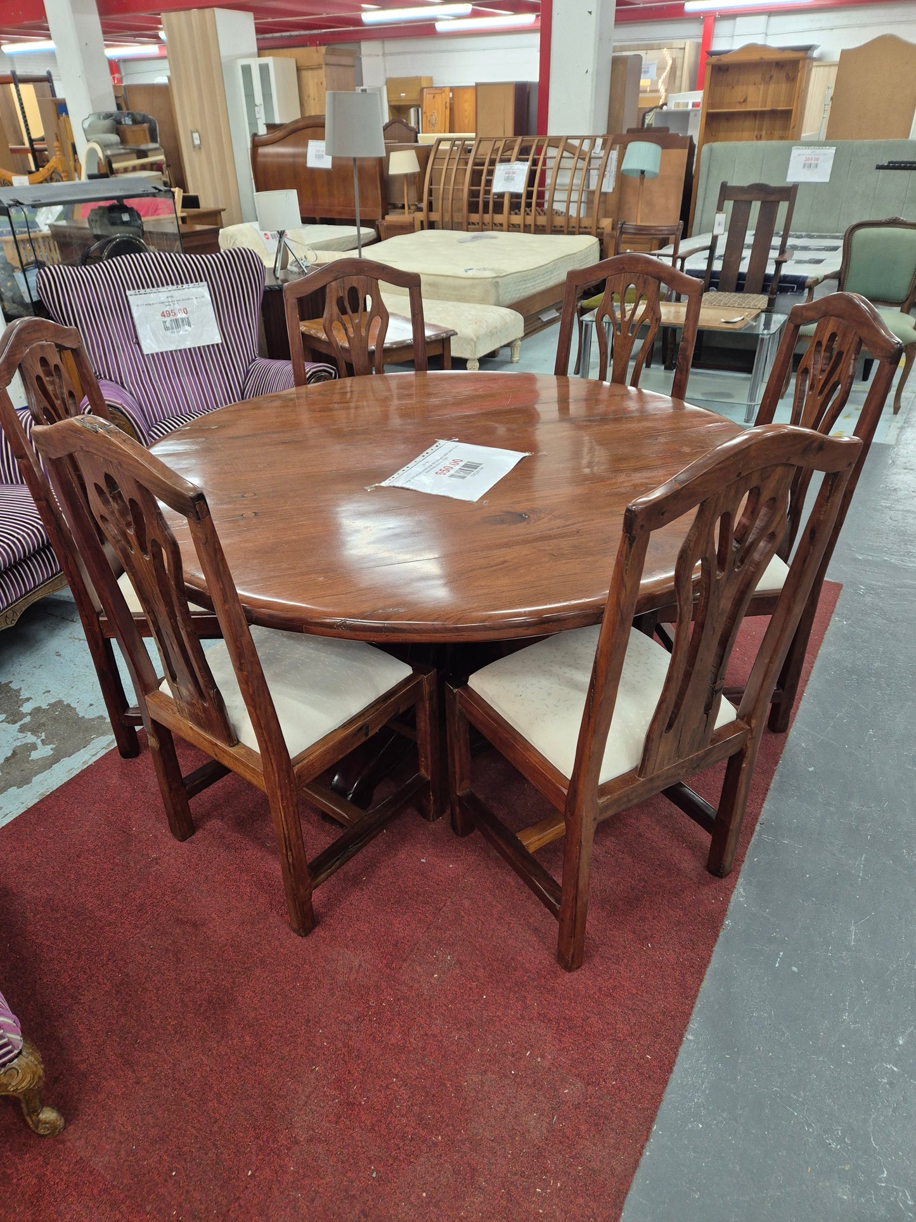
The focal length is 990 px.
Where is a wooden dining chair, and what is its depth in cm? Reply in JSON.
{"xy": [641, 689], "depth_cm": 169.7}
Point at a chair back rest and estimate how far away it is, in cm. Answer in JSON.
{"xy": [714, 585], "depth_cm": 144.0}
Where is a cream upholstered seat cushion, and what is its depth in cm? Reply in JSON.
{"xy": [563, 693], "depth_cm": 170.8}
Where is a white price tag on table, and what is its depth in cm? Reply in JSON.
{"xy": [456, 469], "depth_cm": 200.2}
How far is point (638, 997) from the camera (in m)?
1.705
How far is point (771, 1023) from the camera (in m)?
1.668
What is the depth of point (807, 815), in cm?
206.4
